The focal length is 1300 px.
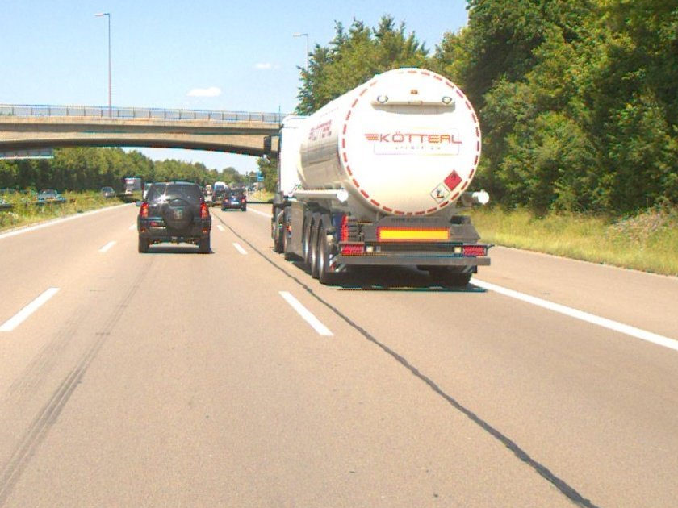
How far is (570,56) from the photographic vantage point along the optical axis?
50884 millimetres

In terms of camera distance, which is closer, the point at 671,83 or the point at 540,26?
the point at 671,83

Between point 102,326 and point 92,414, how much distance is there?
18.2 feet

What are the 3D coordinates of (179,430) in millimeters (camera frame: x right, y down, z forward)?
(-1013, 1073, 8267)

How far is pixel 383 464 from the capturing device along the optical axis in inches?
290

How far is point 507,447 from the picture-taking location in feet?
26.7

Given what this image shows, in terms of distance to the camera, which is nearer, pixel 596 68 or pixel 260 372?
pixel 260 372

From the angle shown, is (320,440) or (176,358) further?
(176,358)

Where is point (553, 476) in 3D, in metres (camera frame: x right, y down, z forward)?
(1.14, 1.14, 7.23)

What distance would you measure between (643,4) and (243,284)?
21.7 metres

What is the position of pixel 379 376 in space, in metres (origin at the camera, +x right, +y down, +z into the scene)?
(0.33, 0.96, 10.87)

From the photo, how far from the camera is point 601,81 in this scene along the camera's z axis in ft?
145

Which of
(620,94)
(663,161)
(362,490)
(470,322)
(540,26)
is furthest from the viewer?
(540,26)

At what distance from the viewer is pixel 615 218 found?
42.4m

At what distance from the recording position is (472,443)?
26.8 ft

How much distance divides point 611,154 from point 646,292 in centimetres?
2337

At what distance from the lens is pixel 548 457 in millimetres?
7844

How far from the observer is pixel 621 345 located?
13.7 meters

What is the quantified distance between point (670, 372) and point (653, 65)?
29039mm

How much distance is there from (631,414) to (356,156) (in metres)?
10.9

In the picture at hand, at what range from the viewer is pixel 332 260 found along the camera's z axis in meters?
21.4

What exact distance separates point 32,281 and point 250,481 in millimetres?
14808

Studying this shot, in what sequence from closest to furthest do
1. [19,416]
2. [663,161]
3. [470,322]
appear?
[19,416] → [470,322] → [663,161]
